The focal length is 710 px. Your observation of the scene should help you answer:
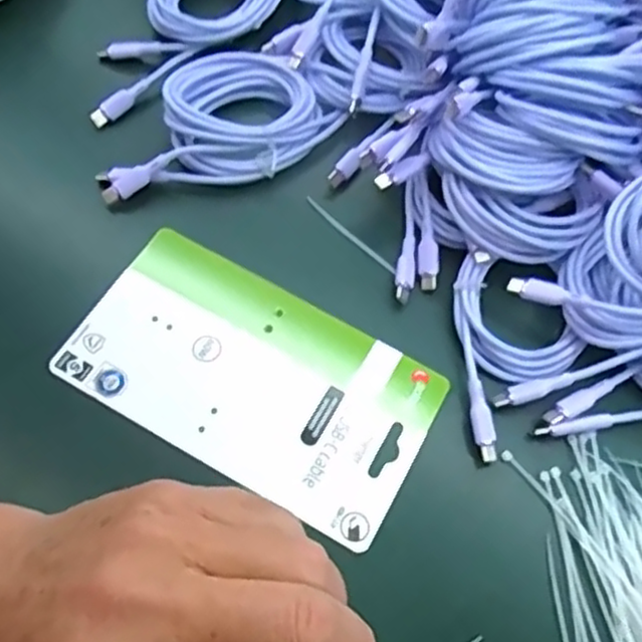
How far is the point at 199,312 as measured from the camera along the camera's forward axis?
37.5 centimetres

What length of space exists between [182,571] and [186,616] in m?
0.01

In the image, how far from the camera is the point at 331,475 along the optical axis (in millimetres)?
343

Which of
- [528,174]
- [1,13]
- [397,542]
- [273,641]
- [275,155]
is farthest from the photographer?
[1,13]

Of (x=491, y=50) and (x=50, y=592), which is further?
(x=491, y=50)

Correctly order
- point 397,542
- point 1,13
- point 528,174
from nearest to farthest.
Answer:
point 397,542 < point 528,174 < point 1,13

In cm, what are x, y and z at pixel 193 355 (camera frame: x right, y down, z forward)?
(-6.5, 1.7, 36.4)

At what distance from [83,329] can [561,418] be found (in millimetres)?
244

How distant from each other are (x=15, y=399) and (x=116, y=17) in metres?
0.35

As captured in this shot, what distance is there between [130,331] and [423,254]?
16.2cm

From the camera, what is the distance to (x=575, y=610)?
0.32m

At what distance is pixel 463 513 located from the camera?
342 millimetres

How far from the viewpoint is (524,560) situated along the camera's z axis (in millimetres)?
333

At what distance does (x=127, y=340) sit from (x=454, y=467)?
177 millimetres

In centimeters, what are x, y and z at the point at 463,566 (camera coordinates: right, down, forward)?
(6.6, 11.4, 33.1)

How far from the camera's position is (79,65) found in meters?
0.52

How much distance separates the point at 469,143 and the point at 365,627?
0.25m

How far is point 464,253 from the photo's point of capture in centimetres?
39.2

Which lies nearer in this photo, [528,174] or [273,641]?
[273,641]

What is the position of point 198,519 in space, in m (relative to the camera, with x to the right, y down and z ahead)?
(-0.036, 0.059, 0.212)

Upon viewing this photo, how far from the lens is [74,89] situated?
0.53m

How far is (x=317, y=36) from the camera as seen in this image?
1.404 feet

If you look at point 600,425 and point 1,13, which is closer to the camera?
point 600,425
